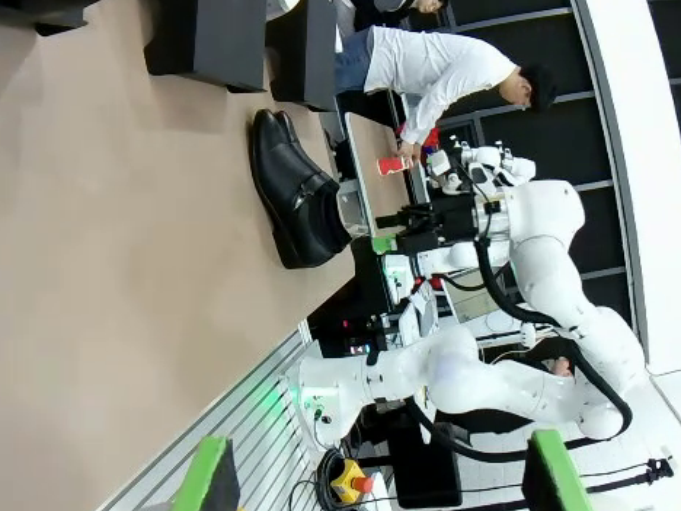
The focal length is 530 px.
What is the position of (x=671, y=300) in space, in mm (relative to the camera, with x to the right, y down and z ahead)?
(2684, 325, 3698)

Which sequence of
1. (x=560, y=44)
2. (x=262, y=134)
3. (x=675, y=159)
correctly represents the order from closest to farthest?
1. (x=262, y=134)
2. (x=675, y=159)
3. (x=560, y=44)

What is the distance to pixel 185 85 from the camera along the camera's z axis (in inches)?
26.32

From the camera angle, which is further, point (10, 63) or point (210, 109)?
point (210, 109)

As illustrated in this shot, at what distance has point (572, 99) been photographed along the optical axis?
3.971 meters

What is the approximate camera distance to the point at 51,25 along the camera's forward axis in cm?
38.9

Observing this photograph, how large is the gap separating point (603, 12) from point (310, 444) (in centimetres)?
392.9

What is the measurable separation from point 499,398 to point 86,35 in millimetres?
896

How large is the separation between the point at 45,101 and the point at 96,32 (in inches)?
5.01

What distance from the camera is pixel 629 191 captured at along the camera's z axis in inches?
145.63

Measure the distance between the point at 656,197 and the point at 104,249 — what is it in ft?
13.668

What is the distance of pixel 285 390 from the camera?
3.501ft

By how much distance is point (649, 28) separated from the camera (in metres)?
3.389

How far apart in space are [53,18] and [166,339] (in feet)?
1.094

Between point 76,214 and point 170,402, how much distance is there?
21.0 centimetres

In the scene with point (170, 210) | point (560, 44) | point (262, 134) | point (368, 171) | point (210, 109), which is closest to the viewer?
point (170, 210)

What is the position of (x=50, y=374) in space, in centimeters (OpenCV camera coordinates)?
(-23.1, 8.9, 36.7)

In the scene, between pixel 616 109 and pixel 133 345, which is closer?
pixel 133 345

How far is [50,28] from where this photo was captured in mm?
394

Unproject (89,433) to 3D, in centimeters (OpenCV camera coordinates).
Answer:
(-21.2, 14.3, 39.0)

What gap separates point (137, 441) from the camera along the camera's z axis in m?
0.443

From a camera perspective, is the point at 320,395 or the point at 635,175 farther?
the point at 635,175

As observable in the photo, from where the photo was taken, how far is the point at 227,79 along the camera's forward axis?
0.655 m
